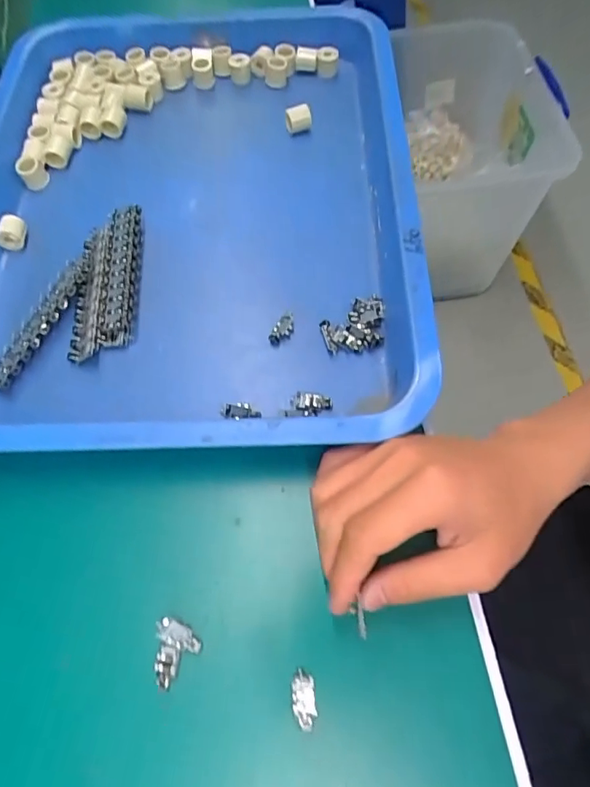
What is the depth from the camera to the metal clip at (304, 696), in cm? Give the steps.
Edges: (300, 668), (307, 732)
True size across the line of sight ~ 3.3 cm
Size in the image = sqrt((307 - 300)**2 + (732 - 668)**2) = 64 px
Focal length ~ 530 px
Depth = focal length * true size / size in the image = 530 * 3.3 / 64 = 27.3 cm
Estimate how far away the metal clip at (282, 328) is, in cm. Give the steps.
Edges: (292, 315), (271, 345)
True size across the line of sight ~ 2.6 cm
Size in the image = sqrt((292 - 271)**2 + (345 - 315)**2) = 37 px
Depth = focal length * true size / size in the image = 530 * 2.6 / 37 = 37.2 cm
